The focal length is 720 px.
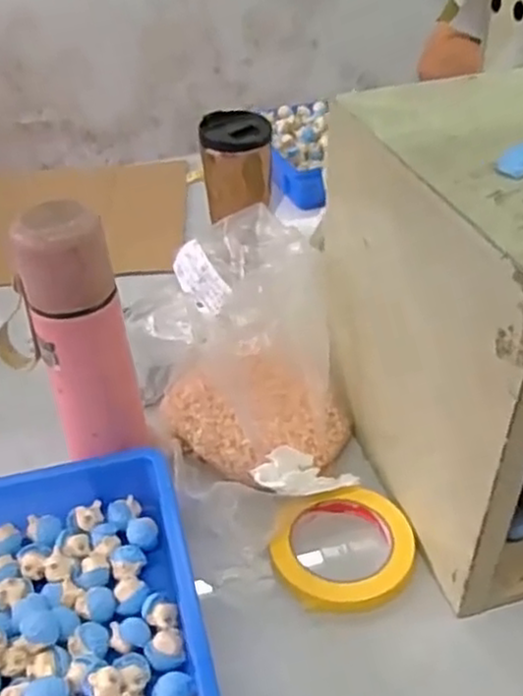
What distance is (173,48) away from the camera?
2.060 meters

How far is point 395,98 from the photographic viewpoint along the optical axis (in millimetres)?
562

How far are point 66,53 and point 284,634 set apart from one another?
1.893 meters

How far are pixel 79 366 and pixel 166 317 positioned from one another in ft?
0.523

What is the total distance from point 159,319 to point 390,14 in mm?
1840

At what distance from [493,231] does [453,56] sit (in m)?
0.909

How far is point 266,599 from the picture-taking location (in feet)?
1.826

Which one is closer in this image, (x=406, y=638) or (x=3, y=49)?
(x=406, y=638)

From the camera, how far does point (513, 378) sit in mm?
384

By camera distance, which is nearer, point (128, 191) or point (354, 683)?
point (354, 683)

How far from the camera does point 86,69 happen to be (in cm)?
203.4

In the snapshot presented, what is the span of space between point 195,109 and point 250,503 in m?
1.819

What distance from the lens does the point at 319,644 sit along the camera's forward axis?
49.5cm

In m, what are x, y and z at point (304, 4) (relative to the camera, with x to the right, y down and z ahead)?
(0.121, -0.980, 2.095)

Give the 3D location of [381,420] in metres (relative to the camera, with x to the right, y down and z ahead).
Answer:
(0.100, 0.060, 0.596)

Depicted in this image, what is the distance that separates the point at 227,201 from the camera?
773 millimetres

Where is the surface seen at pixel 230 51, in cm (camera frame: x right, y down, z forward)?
(-9.0, -84.9, 209.4)

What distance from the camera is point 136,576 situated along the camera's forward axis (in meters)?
0.523

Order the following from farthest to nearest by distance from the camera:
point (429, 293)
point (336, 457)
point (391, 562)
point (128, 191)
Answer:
point (128, 191)
point (336, 457)
point (391, 562)
point (429, 293)

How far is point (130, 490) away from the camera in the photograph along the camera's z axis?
1.899 ft

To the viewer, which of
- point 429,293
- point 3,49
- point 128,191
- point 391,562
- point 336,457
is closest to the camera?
point 429,293

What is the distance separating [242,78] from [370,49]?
395 mm

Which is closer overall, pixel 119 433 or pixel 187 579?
pixel 187 579
